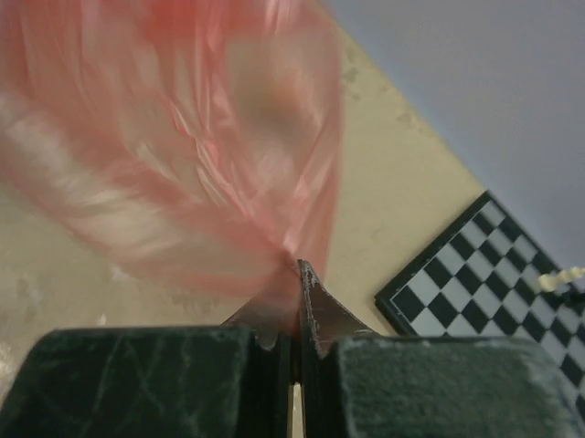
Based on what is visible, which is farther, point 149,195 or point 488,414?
point 149,195

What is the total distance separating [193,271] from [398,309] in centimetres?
23.7

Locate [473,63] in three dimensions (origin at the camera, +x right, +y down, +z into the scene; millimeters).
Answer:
(285, -265, 585)

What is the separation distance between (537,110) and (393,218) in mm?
286

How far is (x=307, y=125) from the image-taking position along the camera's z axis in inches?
20.87

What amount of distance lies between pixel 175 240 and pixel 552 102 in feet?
1.846

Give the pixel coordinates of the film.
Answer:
[183, 146]

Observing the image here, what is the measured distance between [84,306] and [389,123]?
1.698 ft

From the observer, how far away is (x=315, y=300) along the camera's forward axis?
0.099 meters

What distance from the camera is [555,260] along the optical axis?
1.988 feet

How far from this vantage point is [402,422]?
0.029 m

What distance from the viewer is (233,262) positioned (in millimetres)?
387

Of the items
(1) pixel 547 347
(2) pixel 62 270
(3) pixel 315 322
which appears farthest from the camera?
(1) pixel 547 347

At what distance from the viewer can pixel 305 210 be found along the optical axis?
0.454 meters

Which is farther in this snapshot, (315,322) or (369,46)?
(369,46)

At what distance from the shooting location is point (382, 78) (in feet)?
2.204

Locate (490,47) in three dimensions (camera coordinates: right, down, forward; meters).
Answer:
(0.298, -0.277, 0.556)

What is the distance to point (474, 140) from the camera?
0.634m
